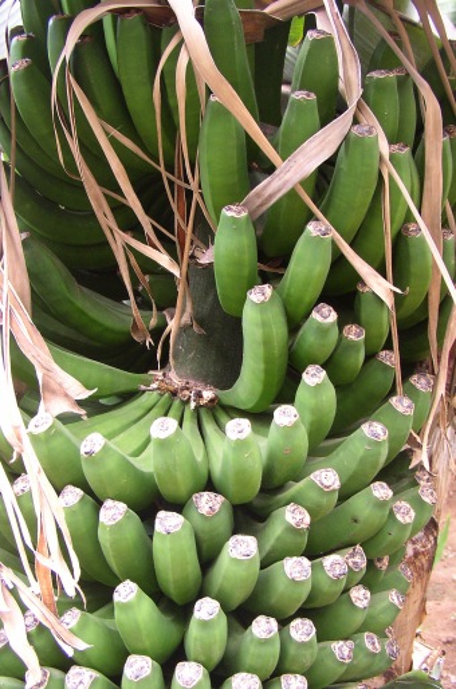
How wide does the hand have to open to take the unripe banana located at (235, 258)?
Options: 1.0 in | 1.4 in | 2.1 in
1.4 in
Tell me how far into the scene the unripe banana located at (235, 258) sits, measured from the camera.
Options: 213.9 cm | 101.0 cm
101.0 cm
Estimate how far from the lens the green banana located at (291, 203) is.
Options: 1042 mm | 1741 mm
1042 mm
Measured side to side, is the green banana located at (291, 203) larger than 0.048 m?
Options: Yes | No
No
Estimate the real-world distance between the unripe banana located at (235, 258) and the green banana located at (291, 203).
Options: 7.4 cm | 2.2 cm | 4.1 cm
7.4 cm
